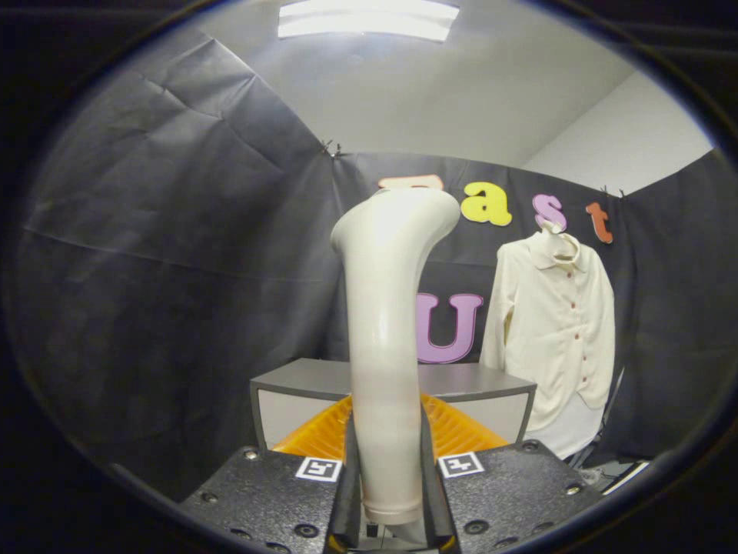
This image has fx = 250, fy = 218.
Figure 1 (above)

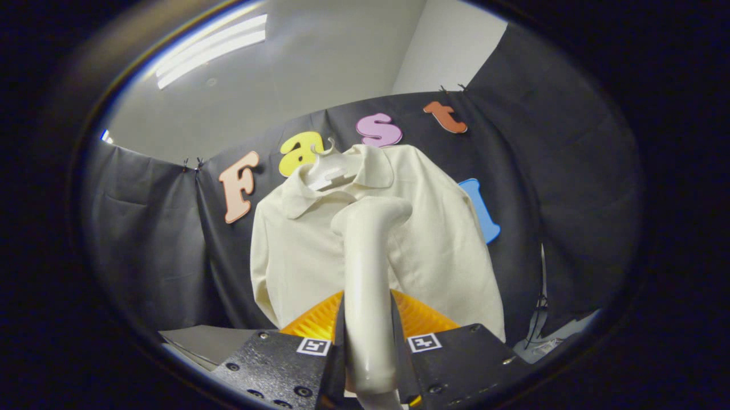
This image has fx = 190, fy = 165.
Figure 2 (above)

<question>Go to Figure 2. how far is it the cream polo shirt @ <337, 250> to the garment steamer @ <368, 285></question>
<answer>19.0 centimetres or so.</answer>
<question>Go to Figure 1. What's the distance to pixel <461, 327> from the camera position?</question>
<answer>It's roughly 83.5 centimetres from the lens.</answer>
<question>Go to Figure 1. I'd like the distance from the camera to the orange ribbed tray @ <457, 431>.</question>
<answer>The orange ribbed tray @ <457, 431> sits about 8.5 centimetres away.</answer>
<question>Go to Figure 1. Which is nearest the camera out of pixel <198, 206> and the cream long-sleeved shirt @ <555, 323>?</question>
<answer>It's pixel <198, 206>.</answer>
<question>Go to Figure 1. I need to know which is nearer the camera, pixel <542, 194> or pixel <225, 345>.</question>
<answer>Going with pixel <225, 345>.</answer>
